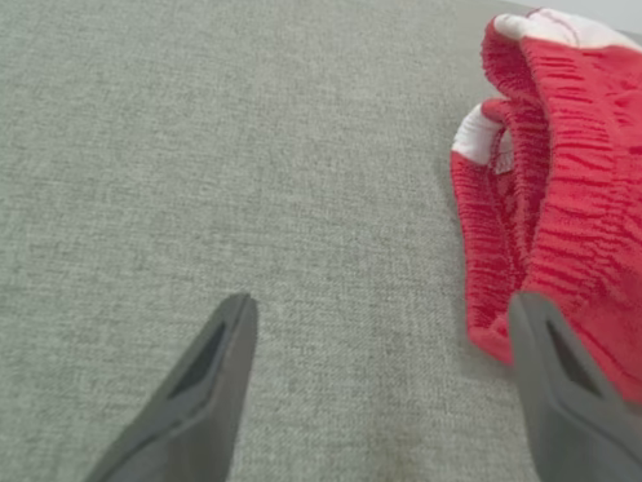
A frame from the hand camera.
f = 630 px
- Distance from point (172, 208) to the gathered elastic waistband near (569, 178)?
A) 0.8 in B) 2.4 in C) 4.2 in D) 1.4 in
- C
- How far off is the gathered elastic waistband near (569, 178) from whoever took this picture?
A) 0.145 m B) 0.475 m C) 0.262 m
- A
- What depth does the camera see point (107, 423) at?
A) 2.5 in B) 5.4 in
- B
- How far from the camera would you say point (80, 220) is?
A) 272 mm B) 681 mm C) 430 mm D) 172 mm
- D
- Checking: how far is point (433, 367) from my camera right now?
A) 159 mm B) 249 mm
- A
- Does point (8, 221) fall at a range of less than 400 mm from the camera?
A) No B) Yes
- B
